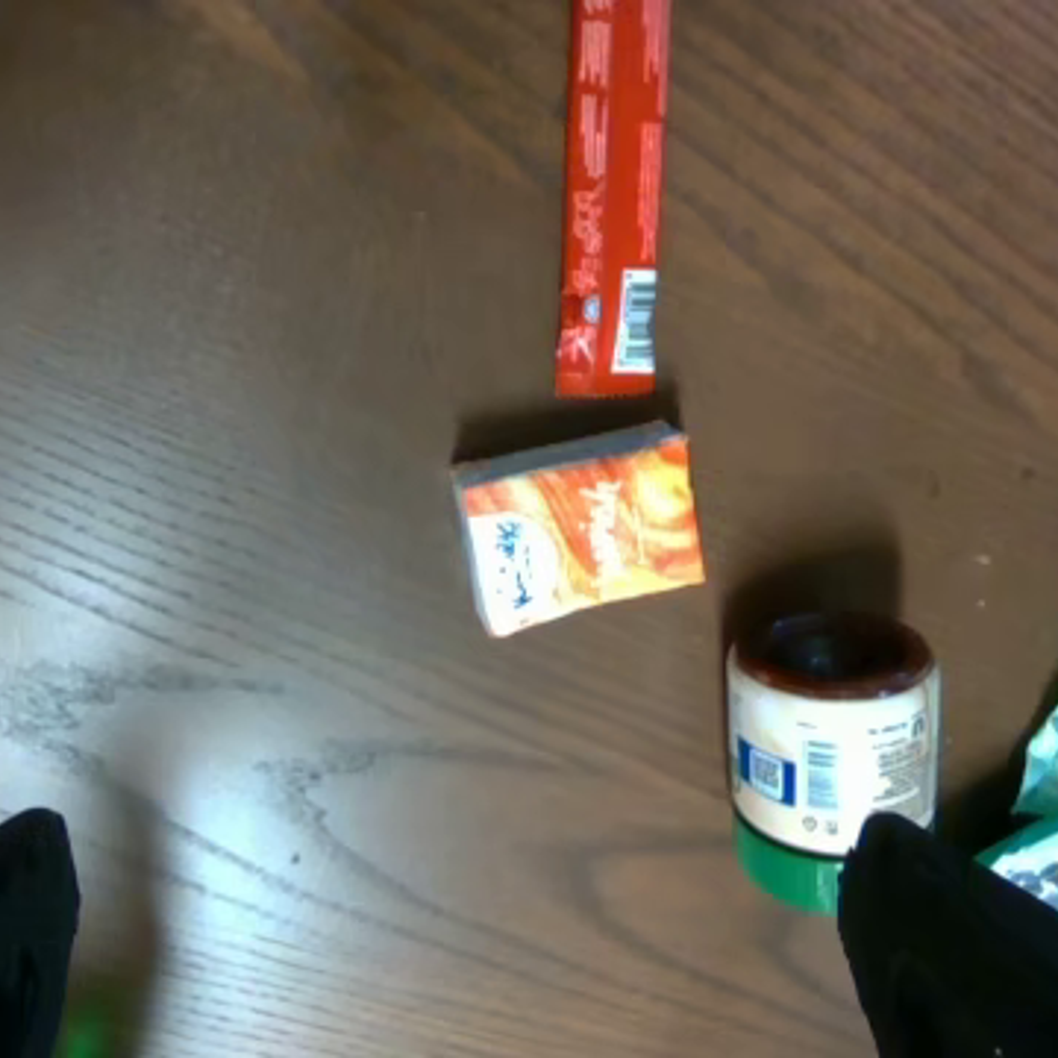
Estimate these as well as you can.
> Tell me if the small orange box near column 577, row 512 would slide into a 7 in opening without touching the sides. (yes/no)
yes
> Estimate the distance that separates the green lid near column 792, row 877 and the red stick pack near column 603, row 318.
Around 7.7 in.
